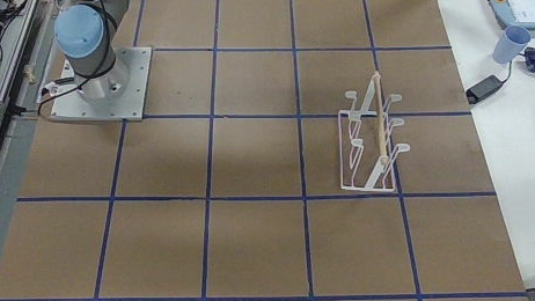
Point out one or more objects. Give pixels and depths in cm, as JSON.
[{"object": "blue cup on desk", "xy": [512, 42], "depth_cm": 129.7}, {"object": "white wire cup rack", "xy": [367, 153], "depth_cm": 111.7}, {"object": "black power adapter", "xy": [484, 88], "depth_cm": 128.8}]
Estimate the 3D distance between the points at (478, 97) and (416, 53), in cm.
22.9
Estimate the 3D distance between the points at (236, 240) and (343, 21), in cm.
76.9
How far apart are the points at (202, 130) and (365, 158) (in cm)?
43.9
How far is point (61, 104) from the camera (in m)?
1.181
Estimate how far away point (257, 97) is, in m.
1.213
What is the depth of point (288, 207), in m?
1.048
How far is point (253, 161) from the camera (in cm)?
111.3
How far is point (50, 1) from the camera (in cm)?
250.8
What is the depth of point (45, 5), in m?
2.449
